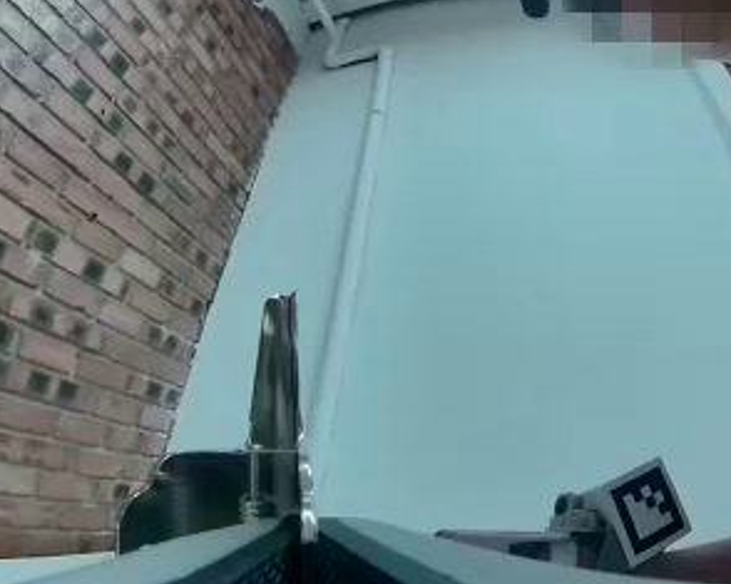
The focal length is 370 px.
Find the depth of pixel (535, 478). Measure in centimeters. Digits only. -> 55.4
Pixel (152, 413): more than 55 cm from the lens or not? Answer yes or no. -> Yes.
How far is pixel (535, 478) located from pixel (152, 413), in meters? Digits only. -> 0.787
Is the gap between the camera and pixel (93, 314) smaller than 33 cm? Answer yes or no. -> No.
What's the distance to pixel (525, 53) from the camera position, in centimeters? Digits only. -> 105.1
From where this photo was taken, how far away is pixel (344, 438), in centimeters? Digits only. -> 67.7
